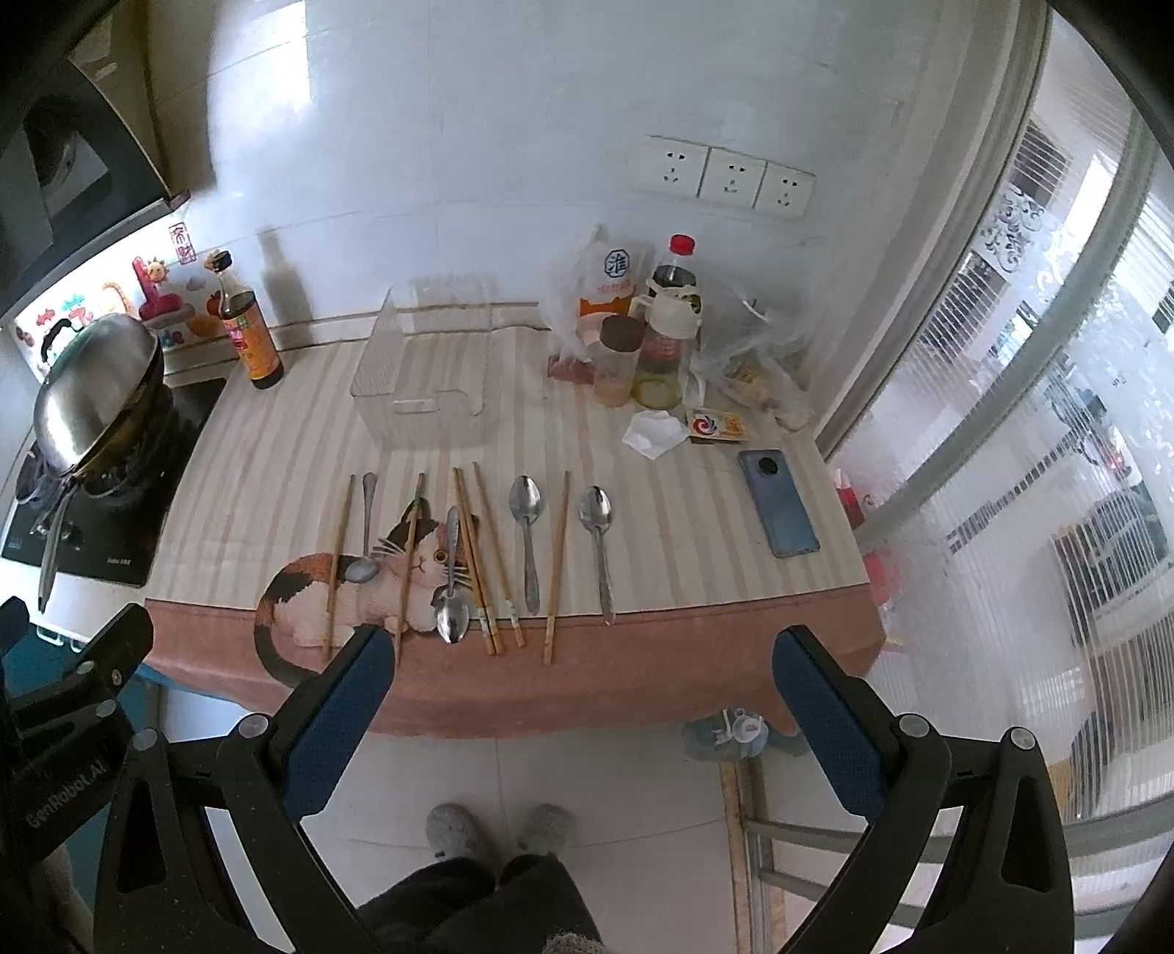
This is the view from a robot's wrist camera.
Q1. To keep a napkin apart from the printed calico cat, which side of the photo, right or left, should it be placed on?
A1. Right.

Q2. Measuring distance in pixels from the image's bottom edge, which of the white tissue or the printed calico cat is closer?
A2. The printed calico cat.

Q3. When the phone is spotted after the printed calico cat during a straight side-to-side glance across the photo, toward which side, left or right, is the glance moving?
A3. Right.

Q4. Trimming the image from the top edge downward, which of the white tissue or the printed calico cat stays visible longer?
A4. The printed calico cat.

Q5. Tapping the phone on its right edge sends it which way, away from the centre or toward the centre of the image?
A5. Toward the centre.

